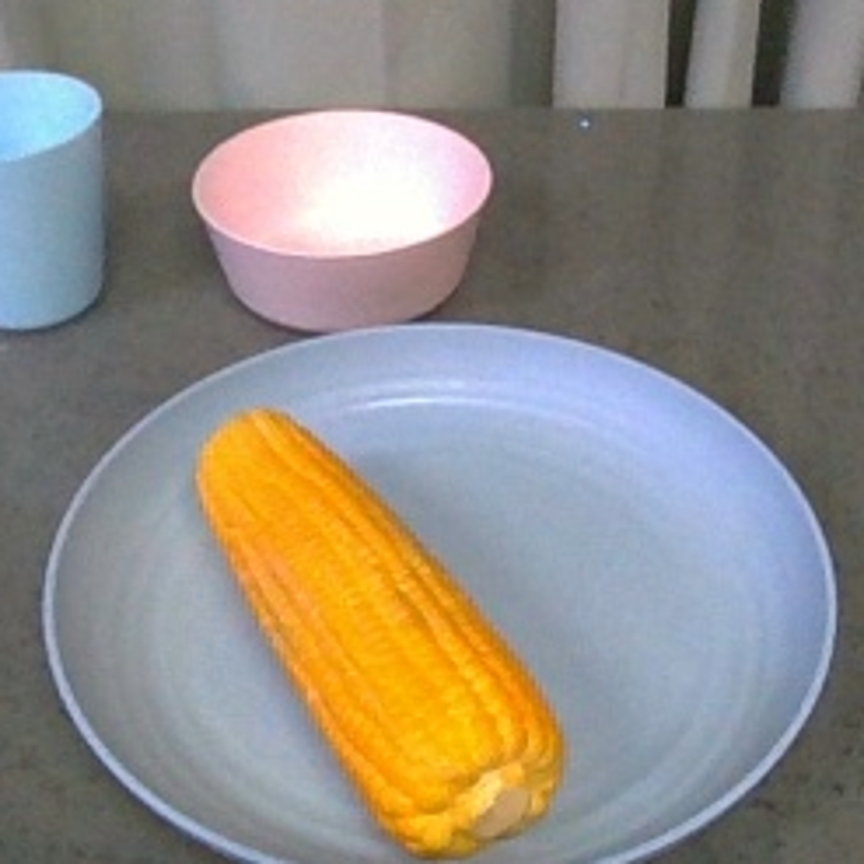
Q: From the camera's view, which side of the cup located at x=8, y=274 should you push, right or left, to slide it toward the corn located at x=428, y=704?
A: left
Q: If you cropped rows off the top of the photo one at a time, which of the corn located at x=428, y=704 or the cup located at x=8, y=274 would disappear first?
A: the cup
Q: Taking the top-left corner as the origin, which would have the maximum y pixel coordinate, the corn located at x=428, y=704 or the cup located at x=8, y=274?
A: the corn
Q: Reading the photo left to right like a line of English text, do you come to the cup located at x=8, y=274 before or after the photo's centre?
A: before
